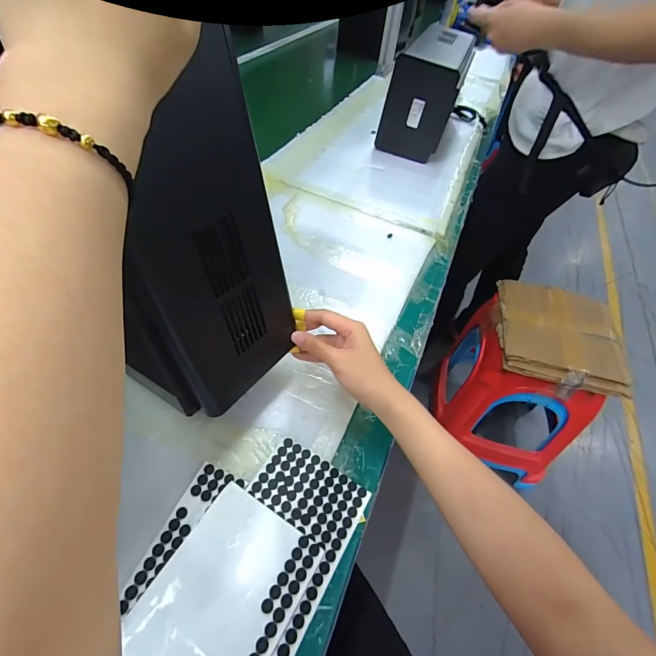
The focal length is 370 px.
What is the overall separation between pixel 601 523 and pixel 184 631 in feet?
4.07

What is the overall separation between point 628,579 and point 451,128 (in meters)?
1.30

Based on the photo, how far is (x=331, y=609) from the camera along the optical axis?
0.32 metres

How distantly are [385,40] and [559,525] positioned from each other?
159.9 centimetres

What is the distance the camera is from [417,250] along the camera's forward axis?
65.2cm

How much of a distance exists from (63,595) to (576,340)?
0.99 m

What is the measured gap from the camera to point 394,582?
37.91 inches

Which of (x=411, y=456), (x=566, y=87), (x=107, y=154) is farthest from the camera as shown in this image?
(x=566, y=87)

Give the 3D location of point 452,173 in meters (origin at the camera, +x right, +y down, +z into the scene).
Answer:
(0.287, -0.357, 0.860)

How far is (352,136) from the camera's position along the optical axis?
36.16 inches

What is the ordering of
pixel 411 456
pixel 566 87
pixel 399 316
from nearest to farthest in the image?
pixel 411 456 → pixel 399 316 → pixel 566 87

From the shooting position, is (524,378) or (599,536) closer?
(524,378)

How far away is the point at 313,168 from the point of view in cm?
79.7

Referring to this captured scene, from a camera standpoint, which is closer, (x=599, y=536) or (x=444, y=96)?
(x=444, y=96)

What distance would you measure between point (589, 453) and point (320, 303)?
1188 mm

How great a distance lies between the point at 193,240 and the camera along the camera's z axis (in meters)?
0.27

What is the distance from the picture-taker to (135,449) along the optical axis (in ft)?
1.25

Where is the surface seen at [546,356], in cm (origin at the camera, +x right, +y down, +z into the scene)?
(47.6, 6.2, 81.2)

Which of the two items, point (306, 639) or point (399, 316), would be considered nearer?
point (306, 639)

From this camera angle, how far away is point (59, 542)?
0.09m

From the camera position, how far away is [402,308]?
0.56 meters

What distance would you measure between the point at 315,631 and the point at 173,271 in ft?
1.01

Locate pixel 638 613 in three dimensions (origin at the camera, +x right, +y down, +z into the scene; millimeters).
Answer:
(787, 723, 943)
